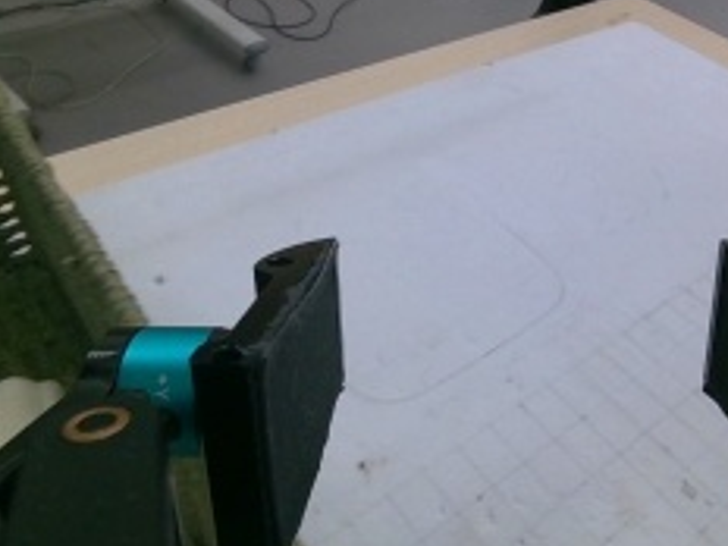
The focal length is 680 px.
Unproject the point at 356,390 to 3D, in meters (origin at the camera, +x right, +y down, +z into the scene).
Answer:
(-0.002, 0.056, 0.329)

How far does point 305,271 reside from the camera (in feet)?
0.311

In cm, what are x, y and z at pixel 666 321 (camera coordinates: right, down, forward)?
(16.9, 2.7, 36.0)

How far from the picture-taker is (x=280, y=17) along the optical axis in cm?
200.5

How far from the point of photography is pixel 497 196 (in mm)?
435

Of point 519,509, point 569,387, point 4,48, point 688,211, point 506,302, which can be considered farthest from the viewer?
point 4,48

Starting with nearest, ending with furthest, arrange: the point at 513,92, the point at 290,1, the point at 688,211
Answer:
the point at 688,211 → the point at 513,92 → the point at 290,1

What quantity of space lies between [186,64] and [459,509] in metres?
1.708

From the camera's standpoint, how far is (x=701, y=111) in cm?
52.1

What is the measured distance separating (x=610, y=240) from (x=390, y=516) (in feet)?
0.733

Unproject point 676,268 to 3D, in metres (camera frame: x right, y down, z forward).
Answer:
(0.189, -0.003, 0.391)

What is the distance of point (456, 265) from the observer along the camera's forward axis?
39.0 centimetres

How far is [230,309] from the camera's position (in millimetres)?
366

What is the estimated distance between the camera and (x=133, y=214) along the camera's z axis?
41.5cm

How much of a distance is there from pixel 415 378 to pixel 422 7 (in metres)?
1.978

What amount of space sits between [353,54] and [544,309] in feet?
5.336

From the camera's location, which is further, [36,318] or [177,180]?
[177,180]

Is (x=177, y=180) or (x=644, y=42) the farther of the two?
(x=644, y=42)

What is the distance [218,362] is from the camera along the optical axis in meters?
0.074

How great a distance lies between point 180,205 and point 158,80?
1.435 meters

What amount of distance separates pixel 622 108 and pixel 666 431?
0.300 metres

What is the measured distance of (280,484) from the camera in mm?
78
